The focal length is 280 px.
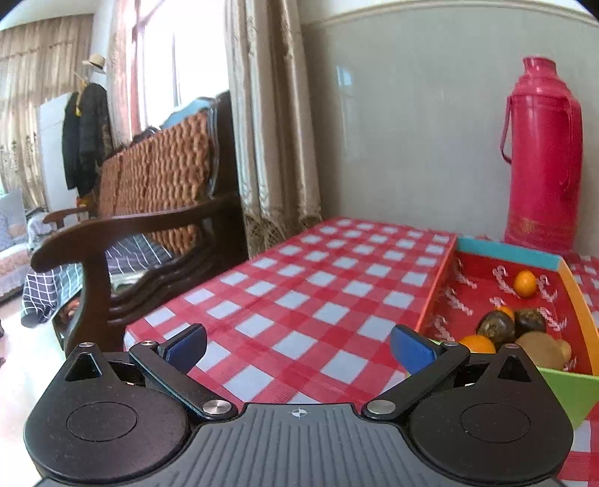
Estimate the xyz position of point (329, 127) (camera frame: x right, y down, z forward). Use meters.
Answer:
(0.077, -0.336, 0.658)

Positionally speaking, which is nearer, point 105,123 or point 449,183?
point 449,183

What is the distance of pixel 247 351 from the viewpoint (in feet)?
0.84

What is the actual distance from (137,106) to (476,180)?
6.296 ft

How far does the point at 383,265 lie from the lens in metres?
0.41

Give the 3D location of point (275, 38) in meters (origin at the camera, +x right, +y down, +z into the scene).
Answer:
(-0.059, -0.550, 0.535)

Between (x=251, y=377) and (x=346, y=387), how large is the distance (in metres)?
0.08

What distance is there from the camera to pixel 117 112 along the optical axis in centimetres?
139.4

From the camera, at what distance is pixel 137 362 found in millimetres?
77

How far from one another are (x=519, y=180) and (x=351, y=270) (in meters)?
0.33

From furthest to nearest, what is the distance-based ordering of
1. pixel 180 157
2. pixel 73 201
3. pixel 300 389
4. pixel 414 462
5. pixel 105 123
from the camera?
pixel 73 201, pixel 105 123, pixel 180 157, pixel 300 389, pixel 414 462

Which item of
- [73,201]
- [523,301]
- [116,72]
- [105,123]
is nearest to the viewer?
[523,301]

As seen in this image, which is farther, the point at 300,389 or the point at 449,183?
the point at 449,183

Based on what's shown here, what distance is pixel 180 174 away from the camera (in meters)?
0.83

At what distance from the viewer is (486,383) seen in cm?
6.2

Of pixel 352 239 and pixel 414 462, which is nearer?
pixel 414 462

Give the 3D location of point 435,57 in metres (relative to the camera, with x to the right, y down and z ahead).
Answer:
(0.293, -0.433, 0.432)

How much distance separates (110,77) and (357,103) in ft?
6.14

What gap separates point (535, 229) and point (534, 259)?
0.10m

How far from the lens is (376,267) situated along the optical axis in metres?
0.41

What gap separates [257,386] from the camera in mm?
214

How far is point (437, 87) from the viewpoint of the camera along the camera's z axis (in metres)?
0.46

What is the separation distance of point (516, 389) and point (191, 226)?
830 millimetres
